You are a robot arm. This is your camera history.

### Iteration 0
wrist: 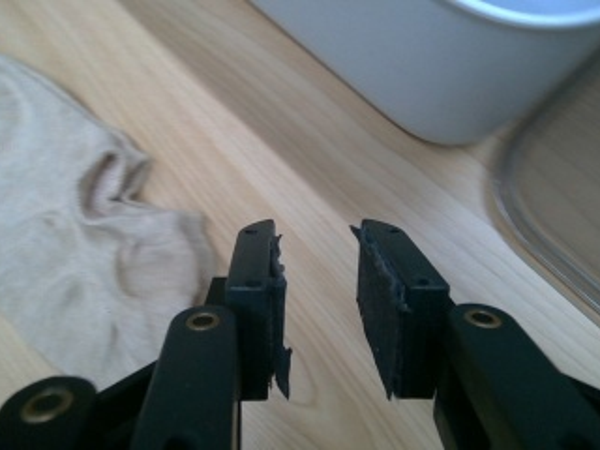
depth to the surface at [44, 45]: 198 mm
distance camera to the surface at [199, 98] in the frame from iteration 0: 186 mm

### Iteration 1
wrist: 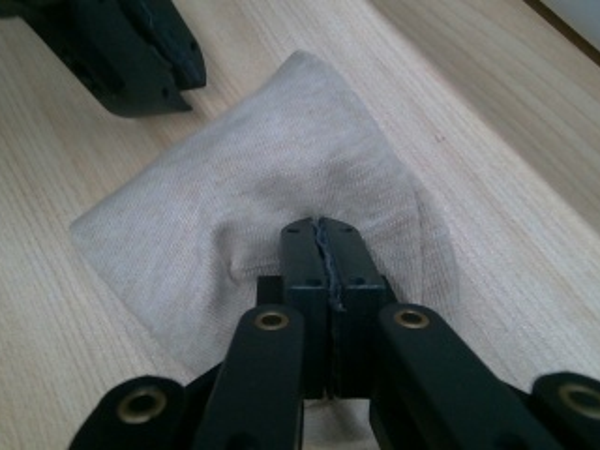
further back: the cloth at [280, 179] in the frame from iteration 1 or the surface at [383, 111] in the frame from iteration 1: the surface at [383, 111] in the frame from iteration 1
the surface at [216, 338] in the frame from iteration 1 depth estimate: 92 mm
